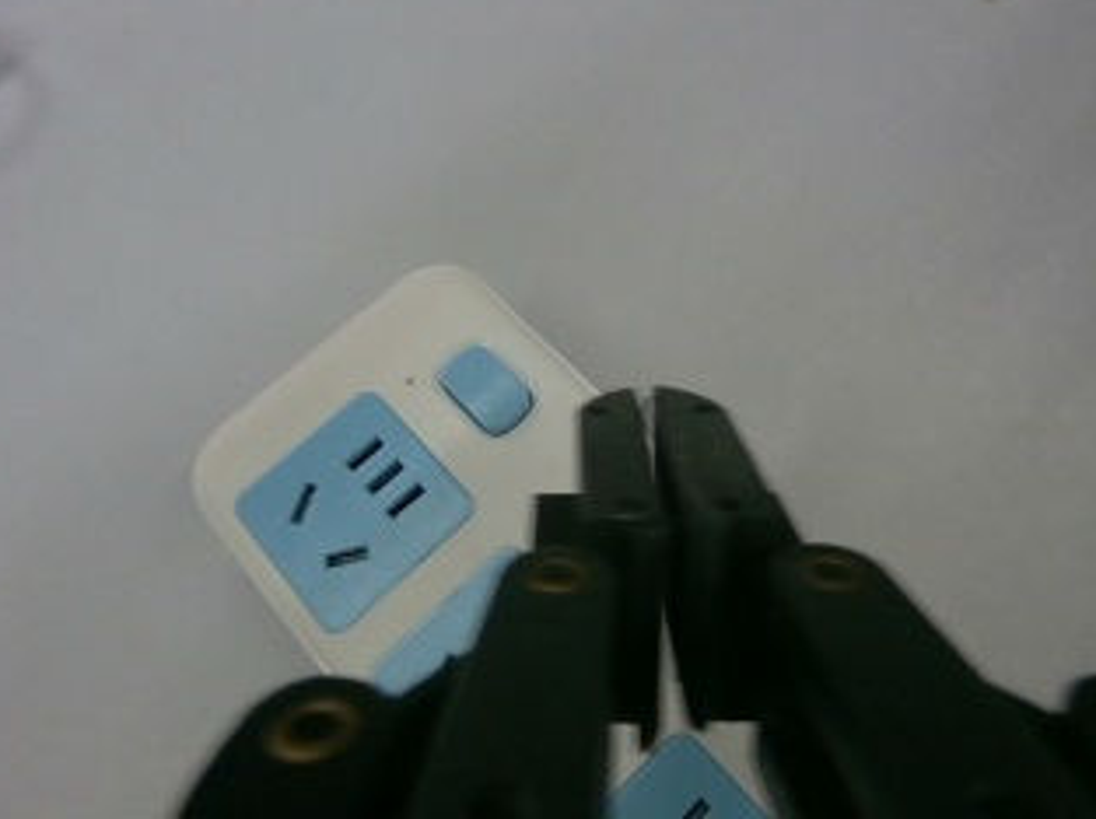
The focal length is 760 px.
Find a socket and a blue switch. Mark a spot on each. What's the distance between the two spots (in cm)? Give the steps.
Socket: pixel (351, 505), depth ≈ 14.1 cm
Blue switch: pixel (484, 386), depth ≈ 14.7 cm
Offset in the image plane ≈ 3.3 cm
Depth offset = 14.7 − 14.1 = 0.6 cm
Distance = √(offset in the image plane² + depth offset²) = √(3.3² + 0.6²) = 3.4 cm
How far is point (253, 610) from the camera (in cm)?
16.5
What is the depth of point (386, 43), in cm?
22.4
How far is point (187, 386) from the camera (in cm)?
18.5
